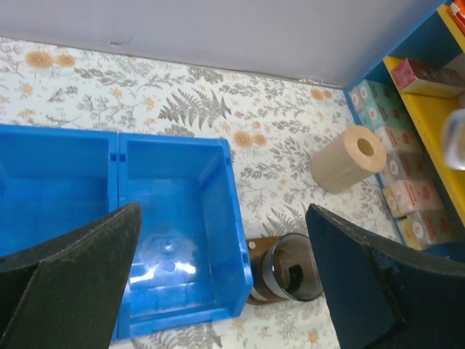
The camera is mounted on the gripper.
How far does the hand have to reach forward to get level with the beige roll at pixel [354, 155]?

28 cm

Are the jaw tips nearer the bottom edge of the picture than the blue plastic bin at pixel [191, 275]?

no

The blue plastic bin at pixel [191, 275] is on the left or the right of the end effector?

left

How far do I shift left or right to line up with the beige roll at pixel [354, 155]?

right: 23 cm

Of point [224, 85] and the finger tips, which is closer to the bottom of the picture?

the finger tips

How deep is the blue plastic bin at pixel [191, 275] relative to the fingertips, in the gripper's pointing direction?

8 cm

